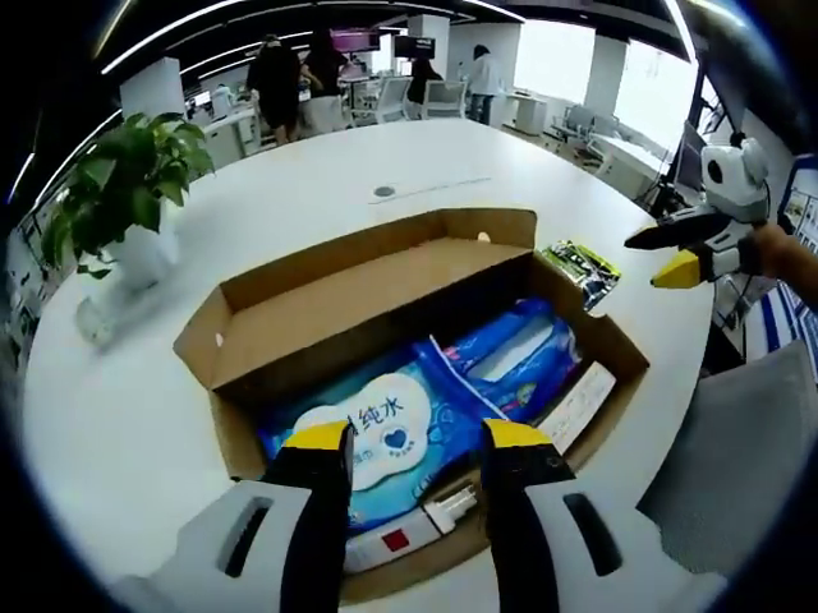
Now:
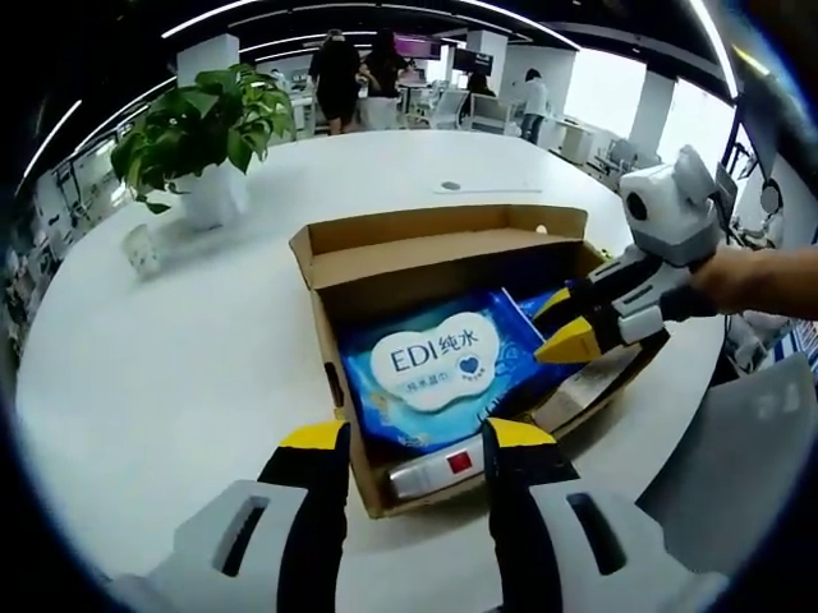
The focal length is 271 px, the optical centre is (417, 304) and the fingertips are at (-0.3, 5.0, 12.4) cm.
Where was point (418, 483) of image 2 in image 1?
[357, 560]
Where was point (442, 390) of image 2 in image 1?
[369, 469]
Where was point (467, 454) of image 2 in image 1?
[402, 531]
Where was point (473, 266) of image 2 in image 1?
[394, 315]
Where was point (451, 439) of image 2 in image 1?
[385, 517]
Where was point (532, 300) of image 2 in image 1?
[475, 336]
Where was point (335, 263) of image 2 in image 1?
[249, 330]
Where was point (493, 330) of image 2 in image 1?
[422, 390]
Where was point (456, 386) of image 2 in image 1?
[384, 463]
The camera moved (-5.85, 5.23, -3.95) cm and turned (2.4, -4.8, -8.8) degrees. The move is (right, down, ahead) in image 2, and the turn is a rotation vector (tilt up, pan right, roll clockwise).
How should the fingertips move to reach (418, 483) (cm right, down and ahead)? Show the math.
In image 1: (357, 560)
Lens distortion: too large to triangulate
Depth by eye ≈ 15.5 cm
Right of the camera ≈ 0.0 cm
Down from the camera ≈ 12.1 cm
Offset = (right, down, depth) − fingertips = (0.0, 12.1, 15.5) − (-0.3, 5.0, 12.4) = (0.3, 7.1, 3.1) cm
If I closed now, would that point be between the fingertips? no
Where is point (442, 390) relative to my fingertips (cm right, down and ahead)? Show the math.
In image 1: (369, 469)
Lens distortion: too large to triangulate
Depth by eye ≈ 20.5 cm
Right of the camera ≈ 2.0 cm
Down from the camera ≈ 6.8 cm
Offset = (right, down, depth) − fingertips = (2.0, 6.8, 20.5) − (-0.3, 5.0, 12.4) = (2.3, 1.8, 8.1) cm
If I closed now, would that point be between the fingertips? no
